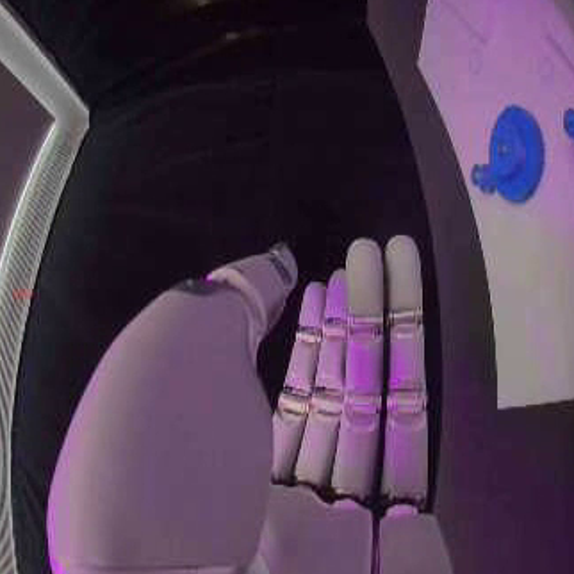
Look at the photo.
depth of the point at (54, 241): 98.3 cm.
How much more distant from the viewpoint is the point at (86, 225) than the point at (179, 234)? 15.5 cm.
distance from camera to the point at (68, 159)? 111.7 cm.
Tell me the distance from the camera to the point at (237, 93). 90.8 cm.
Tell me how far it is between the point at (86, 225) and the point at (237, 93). 86.7 cm.
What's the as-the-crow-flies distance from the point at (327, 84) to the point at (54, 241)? 152.9 cm.
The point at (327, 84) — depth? 82.0 cm.
